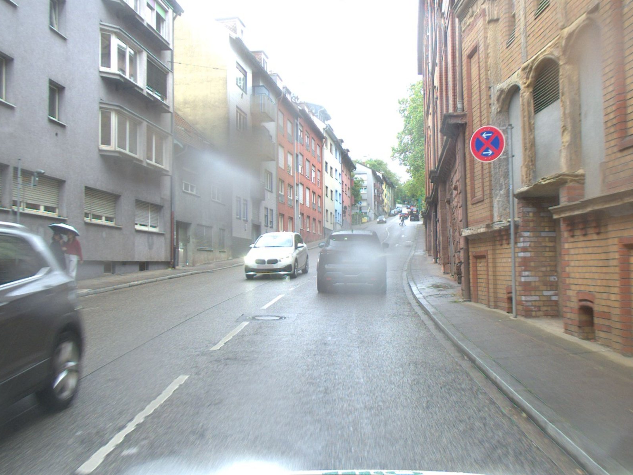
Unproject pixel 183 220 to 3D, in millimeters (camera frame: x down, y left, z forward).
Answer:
(-769, 6420, 31086)

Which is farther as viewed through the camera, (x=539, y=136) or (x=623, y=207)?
(x=539, y=136)

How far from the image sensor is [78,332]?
229 inches

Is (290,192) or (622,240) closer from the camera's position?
(622,240)

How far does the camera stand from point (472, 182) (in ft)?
43.7

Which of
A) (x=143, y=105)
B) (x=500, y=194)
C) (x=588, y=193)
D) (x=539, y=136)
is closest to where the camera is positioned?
(x=588, y=193)

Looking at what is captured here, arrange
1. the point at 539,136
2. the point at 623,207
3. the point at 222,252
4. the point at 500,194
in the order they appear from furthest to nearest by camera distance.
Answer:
1. the point at 222,252
2. the point at 500,194
3. the point at 539,136
4. the point at 623,207

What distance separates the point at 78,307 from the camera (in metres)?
5.77

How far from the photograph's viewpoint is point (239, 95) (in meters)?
41.2

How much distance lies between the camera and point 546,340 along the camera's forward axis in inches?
333

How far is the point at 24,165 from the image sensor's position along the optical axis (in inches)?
717

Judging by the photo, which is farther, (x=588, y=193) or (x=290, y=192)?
(x=290, y=192)

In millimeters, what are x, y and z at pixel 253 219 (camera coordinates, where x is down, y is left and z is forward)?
(-1203, 4355, 43940)

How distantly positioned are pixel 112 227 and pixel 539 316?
58.2 feet

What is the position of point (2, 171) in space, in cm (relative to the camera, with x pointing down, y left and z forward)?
(-171, 852, 1763)

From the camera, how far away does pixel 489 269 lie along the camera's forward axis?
12282 millimetres

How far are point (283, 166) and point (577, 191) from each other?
46.1m

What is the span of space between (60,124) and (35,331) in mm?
16990

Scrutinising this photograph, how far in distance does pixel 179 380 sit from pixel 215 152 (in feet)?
101

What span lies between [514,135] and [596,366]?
225 inches

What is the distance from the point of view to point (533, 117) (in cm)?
1041

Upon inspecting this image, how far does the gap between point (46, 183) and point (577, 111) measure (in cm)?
1625

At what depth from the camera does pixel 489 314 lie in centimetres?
1113
